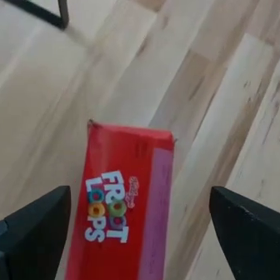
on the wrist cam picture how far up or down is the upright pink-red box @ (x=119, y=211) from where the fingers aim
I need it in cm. Down 0.6 cm.
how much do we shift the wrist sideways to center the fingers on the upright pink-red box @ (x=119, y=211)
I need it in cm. Left 1.0 cm.
